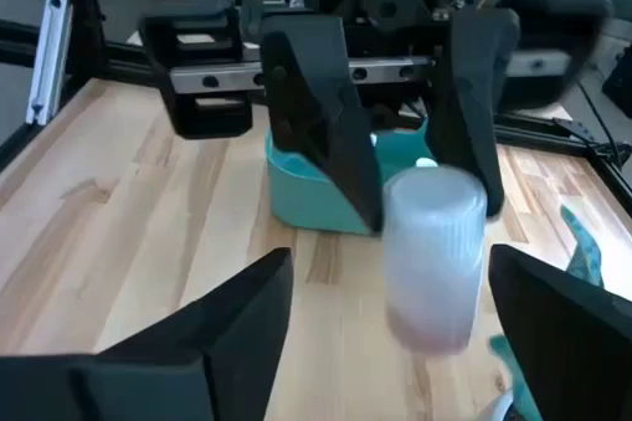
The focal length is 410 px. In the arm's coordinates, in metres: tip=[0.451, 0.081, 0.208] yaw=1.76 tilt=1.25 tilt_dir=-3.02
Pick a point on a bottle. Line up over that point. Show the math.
Bottle: pixel (437, 262)
Where the gripper would land: (393, 285)
Gap right in the picture ≈ 0.011 m
Gap up in the picture ≈ 0.003 m
Picture right, in the arm's axes = (cos(yaw), sin(yaw)) = (cos(1.76), sin(1.76)) = (-0.188, 0.982)
Picture up, in the arm's axes = (-sin(yaw), cos(yaw)) = (-0.982, -0.188)
Move = gap right × picture right + gap up × picture up = 0.011 × (-0.188, 0.982) + 0.003 × (-0.982, -0.188) = (-0.005, 0.010) m
New position = tip + move = (0.451, 0.081) + (-0.005, 0.010) = (0.446, 0.091) m
Distance to move = √((-0.005)² + 0.010²) = 0.011 m
Lined up before the move (within 0.02 m)? 0.011 < 0.02, so yes
